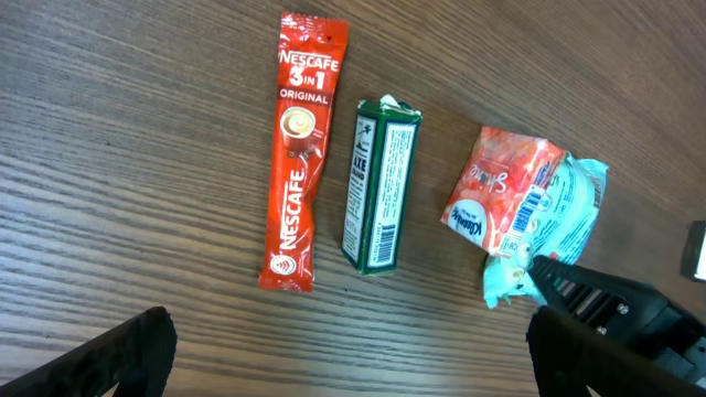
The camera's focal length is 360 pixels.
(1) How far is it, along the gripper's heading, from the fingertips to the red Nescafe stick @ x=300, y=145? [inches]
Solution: 4.5 in.
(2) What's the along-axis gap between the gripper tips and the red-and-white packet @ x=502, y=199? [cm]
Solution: 12.0 cm.
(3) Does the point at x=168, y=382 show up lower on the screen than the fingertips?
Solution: Yes.
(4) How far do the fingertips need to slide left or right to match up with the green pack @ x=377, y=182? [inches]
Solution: 0.5 in to the right.
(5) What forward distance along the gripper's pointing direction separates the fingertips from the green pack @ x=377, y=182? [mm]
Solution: 105 mm.
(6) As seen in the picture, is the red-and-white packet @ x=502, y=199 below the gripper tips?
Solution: No.
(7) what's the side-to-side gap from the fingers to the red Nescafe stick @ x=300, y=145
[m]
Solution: 0.028 m to the left.
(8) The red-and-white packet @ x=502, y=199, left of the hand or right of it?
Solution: Right.
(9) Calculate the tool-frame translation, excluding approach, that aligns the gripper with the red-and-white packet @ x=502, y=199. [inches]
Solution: 3.5 in to the right, 0.8 in down.
